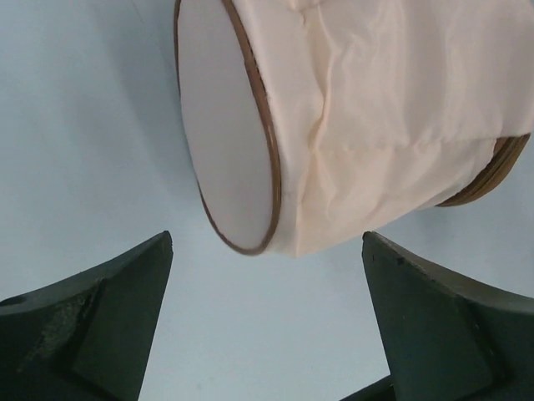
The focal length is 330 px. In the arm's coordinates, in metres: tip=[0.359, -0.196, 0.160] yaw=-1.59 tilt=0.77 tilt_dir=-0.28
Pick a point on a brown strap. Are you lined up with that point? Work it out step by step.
Brown strap: pixel (509, 148)
Where the gripper would land, going straight down: (226, 200)
Error right in the image ≈ 0.139 m
Error up in the image ≈ 0.043 m
Image right, in the arm's axes = (cos(yaw), sin(yaw)) = (cos(-1.59), sin(-1.59)) = (-0.019, -1.000)
Image up, in the arm's axes = (-sin(yaw), cos(yaw)) = (1.000, -0.019)
Move = error right * image right + error up * image up = 0.139 * (-0.019, -1.000) + 0.043 * (1.000, -0.019) = (0.040, -0.140) m
Target = tip + move = (0.359, -0.196) + (0.040, -0.140) = (0.399, -0.336) m
Distance to move = sqrt(0.040^2 + (-0.140)^2) = 0.146 m
Lined up (within 0.02 m)? 0.146 >= 0.02, so no
